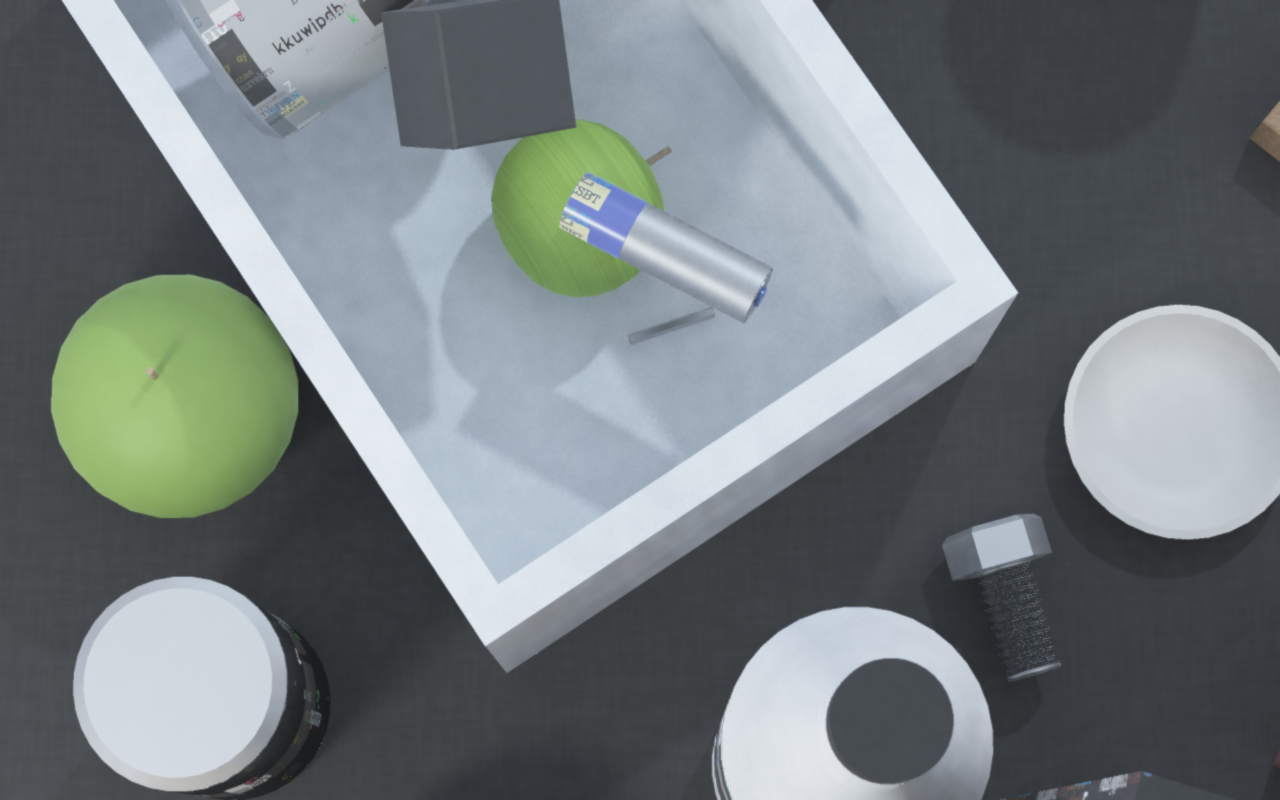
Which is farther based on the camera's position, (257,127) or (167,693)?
(257,127)

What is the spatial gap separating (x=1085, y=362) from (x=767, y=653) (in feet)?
0.796

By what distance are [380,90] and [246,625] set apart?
23.8cm

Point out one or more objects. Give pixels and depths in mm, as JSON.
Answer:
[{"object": "bolt", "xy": [1006, 585], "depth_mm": 948}, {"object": "battery", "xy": [666, 247], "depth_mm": 903}]

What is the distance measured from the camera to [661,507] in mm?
854

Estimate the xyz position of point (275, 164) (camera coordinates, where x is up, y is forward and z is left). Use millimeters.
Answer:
(85, 994, 132)

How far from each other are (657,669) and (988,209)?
0.670ft

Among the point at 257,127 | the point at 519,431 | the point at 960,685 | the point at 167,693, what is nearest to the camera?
the point at 960,685

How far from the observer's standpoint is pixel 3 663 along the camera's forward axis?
3.174 feet

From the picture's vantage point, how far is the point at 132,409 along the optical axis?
2.971 ft

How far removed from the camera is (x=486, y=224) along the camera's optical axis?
990mm

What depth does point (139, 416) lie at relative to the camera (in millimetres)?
905

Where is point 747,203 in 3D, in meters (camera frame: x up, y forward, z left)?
(0.071, 0.990, -0.039)

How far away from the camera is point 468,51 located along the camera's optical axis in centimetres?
86.6

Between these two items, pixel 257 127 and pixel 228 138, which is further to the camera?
pixel 228 138

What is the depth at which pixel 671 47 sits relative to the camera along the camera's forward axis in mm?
1000

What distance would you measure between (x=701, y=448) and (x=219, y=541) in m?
0.174

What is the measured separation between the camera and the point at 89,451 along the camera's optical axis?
91.5 cm
